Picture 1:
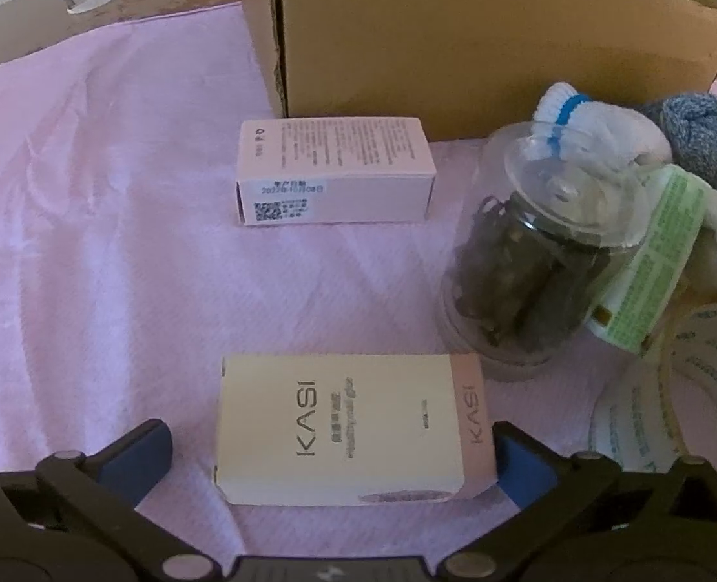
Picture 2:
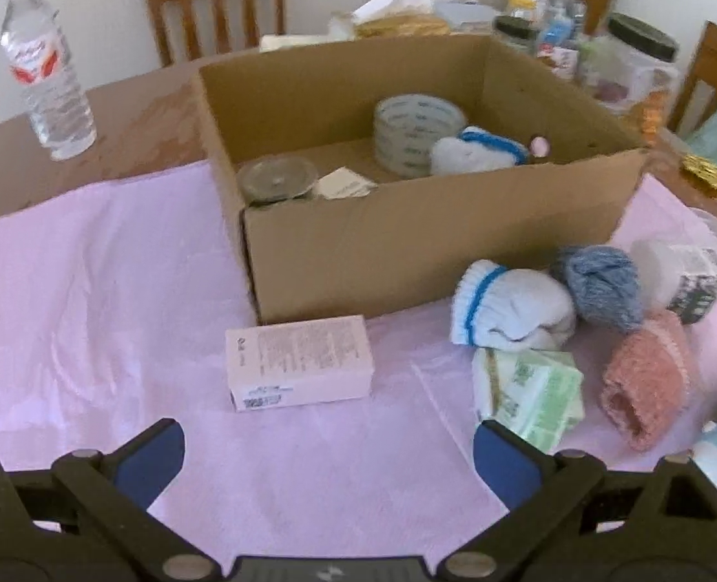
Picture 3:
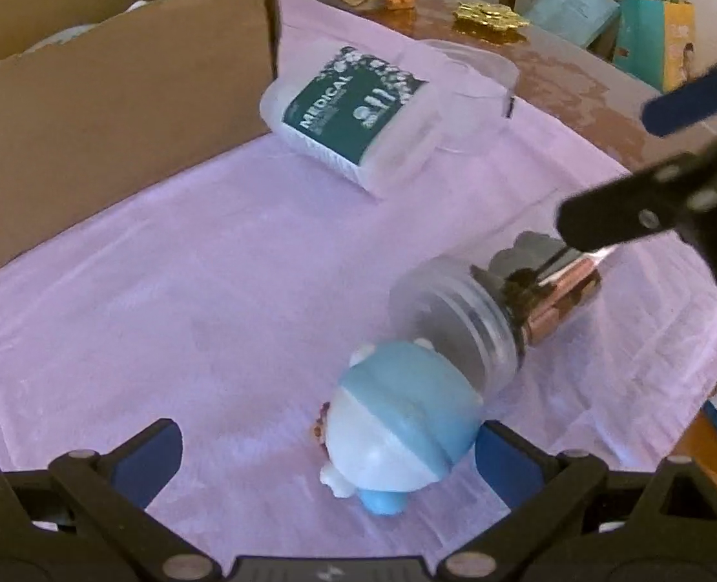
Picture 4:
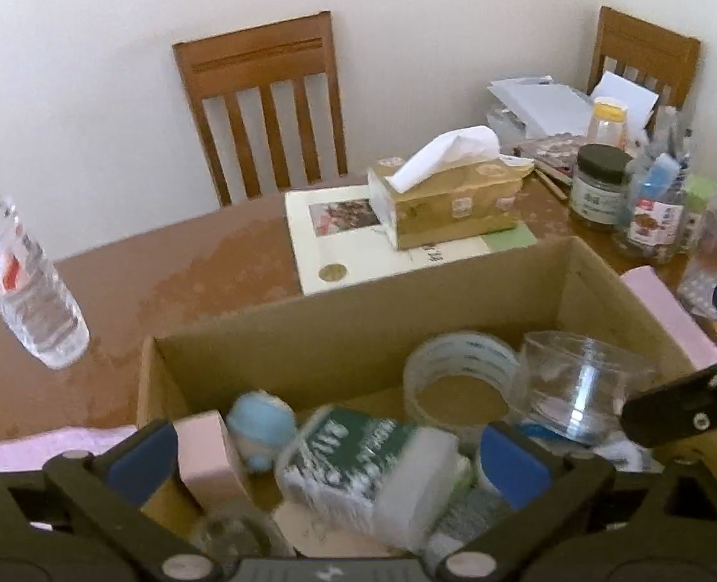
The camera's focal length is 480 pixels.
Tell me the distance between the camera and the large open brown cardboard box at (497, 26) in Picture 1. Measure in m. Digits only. 0.179
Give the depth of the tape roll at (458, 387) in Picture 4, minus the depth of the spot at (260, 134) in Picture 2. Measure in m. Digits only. -0.064
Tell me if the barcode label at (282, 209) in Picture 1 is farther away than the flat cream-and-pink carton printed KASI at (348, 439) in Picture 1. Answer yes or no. yes
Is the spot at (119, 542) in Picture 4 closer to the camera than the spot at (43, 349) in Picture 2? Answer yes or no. yes
